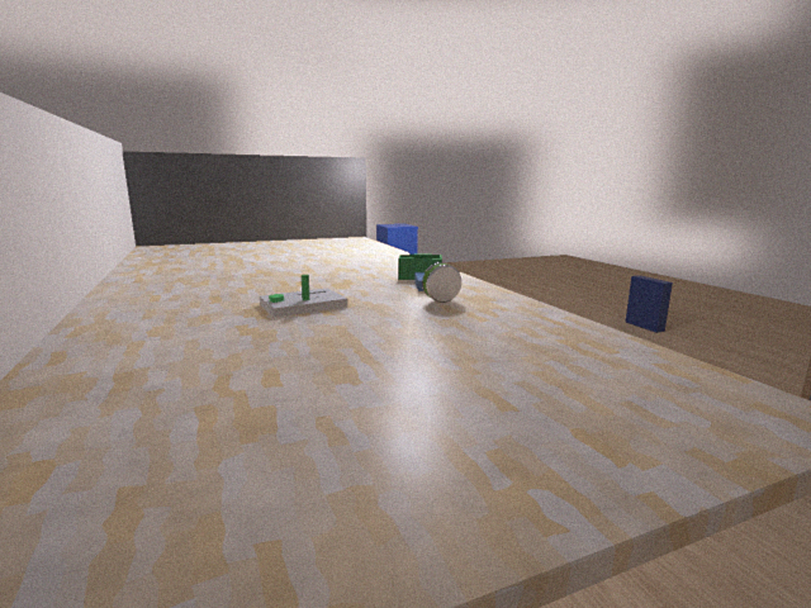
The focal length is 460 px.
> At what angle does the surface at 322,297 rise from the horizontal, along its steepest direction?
about 2 deg
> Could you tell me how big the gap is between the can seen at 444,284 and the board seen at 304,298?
about 16.9 cm
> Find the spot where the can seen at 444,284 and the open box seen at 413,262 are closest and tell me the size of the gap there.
about 19.2 cm
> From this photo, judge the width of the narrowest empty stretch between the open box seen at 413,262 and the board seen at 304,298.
about 24.6 cm
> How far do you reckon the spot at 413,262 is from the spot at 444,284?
about 25.0 cm
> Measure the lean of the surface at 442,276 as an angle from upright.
about 0 deg
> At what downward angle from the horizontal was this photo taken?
about 15 deg
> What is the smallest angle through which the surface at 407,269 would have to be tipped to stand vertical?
about 0 deg
